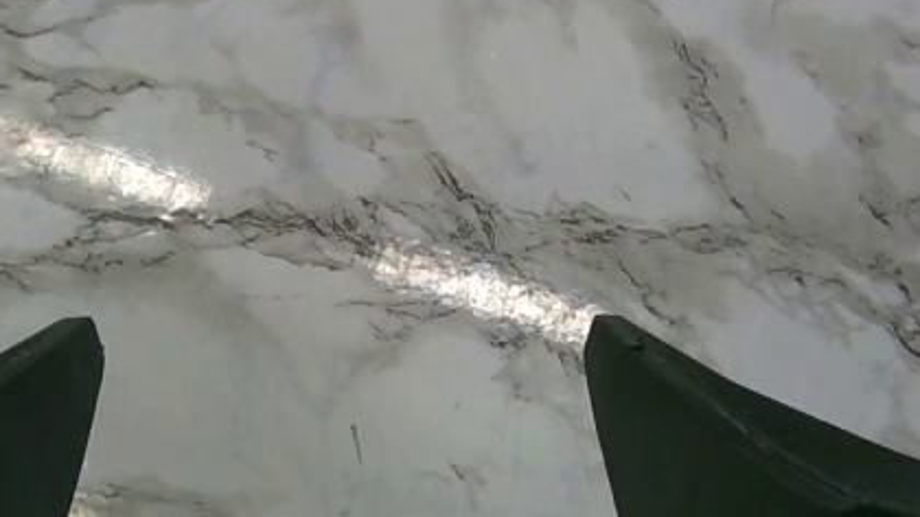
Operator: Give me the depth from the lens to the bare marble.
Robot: 31.9cm
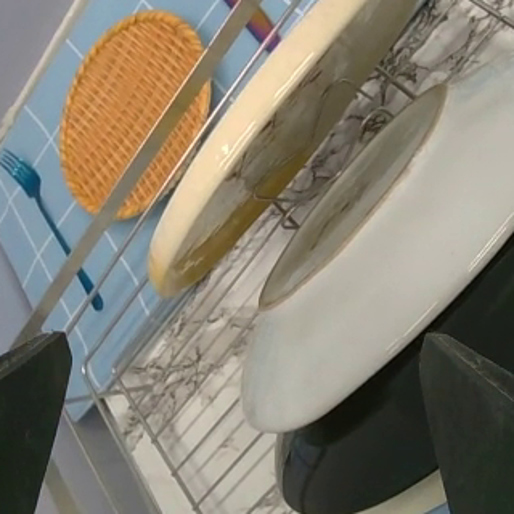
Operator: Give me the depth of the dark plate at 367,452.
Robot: 20.1cm
